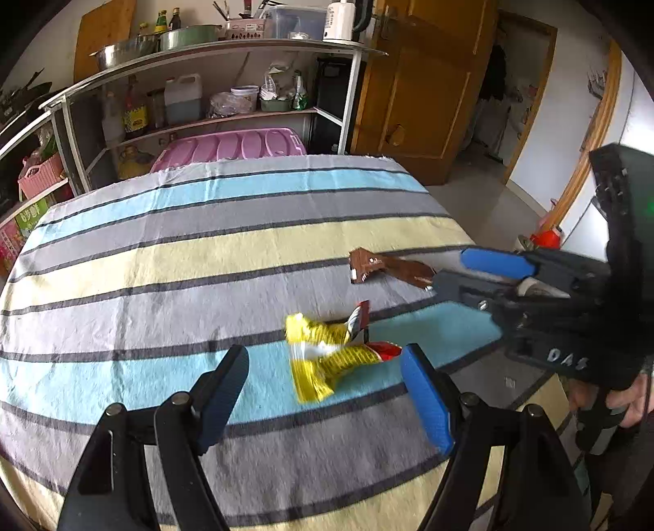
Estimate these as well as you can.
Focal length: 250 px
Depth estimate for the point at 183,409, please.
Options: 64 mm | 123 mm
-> 64 mm
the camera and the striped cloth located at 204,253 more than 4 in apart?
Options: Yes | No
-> Yes
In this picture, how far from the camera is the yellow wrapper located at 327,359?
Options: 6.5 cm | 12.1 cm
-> 12.1 cm
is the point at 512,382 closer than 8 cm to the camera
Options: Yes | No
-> No
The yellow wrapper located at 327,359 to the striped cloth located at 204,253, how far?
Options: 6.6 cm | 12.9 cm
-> 12.9 cm
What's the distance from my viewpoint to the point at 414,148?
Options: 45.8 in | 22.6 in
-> 45.8 in
